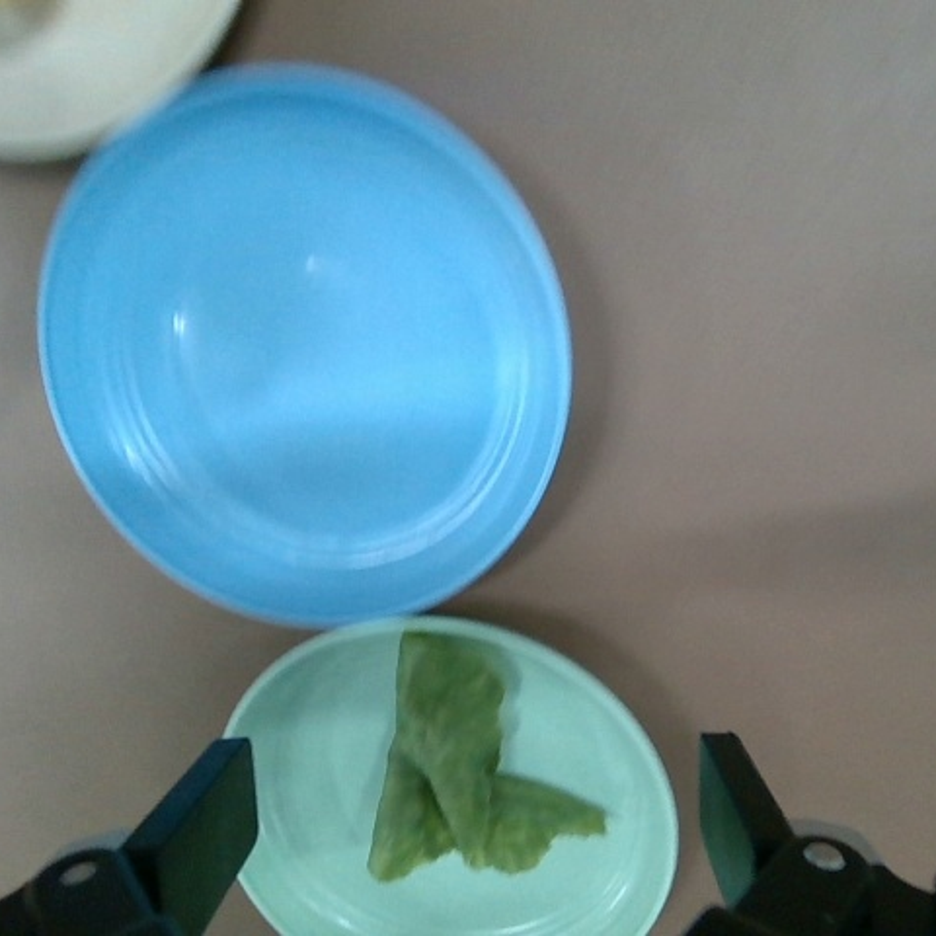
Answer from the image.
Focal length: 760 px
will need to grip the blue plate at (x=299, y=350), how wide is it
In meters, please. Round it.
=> 0.20
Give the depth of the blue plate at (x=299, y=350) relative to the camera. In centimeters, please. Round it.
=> 29
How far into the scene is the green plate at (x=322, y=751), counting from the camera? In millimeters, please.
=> 331
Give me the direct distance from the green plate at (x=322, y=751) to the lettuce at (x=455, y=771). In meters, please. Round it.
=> 0.07
